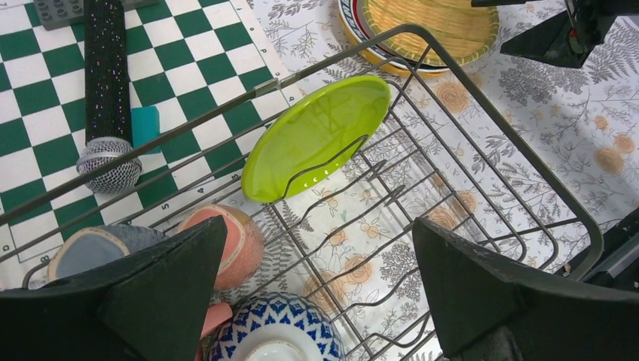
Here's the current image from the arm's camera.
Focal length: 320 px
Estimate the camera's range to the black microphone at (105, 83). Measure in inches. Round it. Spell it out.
thirteen inches
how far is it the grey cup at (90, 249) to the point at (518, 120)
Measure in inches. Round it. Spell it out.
eighteen inches
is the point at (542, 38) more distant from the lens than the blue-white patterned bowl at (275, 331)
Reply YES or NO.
YES
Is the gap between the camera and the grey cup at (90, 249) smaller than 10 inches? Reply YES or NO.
YES
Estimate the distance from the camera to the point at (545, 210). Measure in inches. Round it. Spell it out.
fifteen inches
